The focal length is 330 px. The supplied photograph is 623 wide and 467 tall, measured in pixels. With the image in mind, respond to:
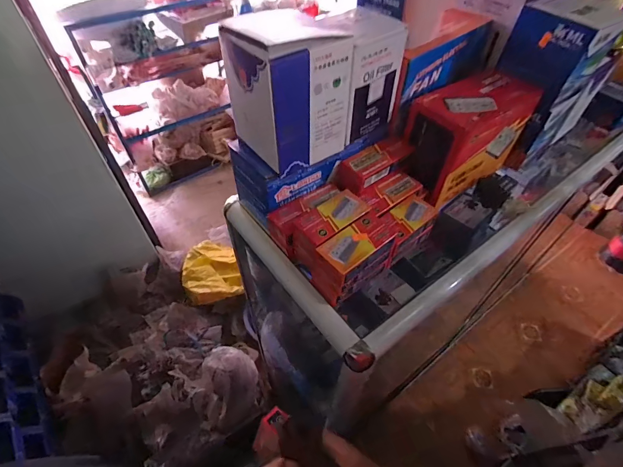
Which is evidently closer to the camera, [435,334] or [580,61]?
[580,61]

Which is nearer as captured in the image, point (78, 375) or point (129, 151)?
point (78, 375)

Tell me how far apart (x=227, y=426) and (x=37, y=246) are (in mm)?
1064

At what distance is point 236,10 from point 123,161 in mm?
1361

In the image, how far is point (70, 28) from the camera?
65.03 inches

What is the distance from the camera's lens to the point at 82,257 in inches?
59.82

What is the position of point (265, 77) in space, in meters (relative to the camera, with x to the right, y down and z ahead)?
(-0.051, -0.173, 0.374)

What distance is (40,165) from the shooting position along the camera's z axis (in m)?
1.281

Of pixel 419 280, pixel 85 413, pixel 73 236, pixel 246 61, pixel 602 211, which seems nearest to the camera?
pixel 246 61

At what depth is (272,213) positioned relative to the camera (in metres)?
0.527

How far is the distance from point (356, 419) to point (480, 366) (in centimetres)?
69.7

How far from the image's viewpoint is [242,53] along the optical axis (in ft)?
1.281

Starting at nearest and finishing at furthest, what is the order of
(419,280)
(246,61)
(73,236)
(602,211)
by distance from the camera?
1. (246,61)
2. (419,280)
3. (73,236)
4. (602,211)

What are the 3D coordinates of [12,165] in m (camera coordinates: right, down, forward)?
(-1.090, -0.247, 1.232)

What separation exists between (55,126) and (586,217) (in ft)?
9.680

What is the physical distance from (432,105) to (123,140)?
2075 millimetres

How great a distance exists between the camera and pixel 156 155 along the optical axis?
2324 millimetres

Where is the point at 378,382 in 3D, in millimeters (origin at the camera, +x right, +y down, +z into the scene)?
(328, 730, 1630)

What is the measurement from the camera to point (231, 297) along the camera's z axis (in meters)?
1.566

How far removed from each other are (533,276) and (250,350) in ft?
5.385

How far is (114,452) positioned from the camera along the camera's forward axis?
125.2cm

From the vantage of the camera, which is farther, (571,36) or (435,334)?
(435,334)

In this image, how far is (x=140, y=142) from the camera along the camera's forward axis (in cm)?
216.4
